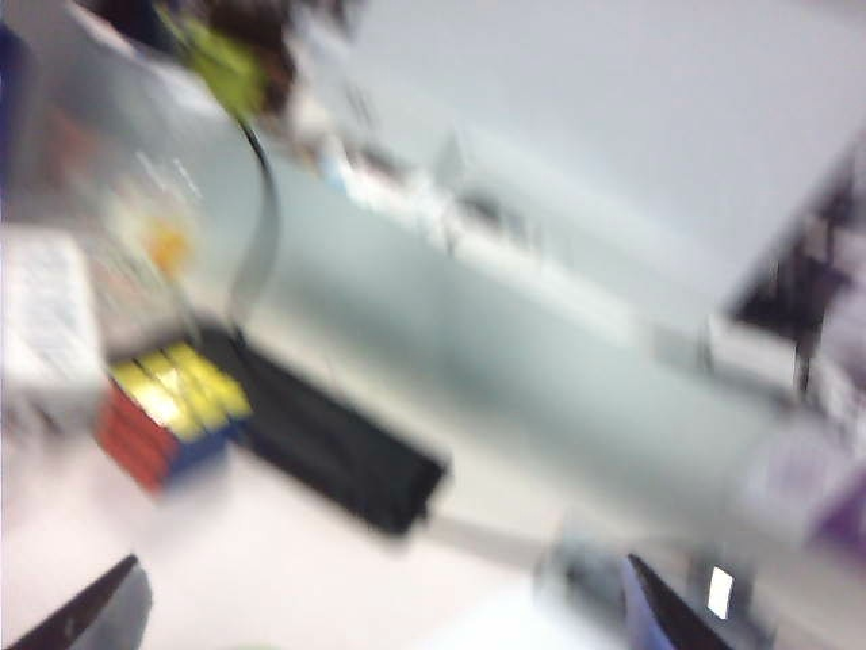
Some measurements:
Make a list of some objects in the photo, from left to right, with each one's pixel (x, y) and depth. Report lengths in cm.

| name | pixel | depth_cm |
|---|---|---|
| white box | [54, 377] | 37.3 |
| rubik's cube | [168, 412] | 36.8 |
| green plastic object | [230, 71] | 74.6 |
| black cable | [259, 259] | 56.6 |

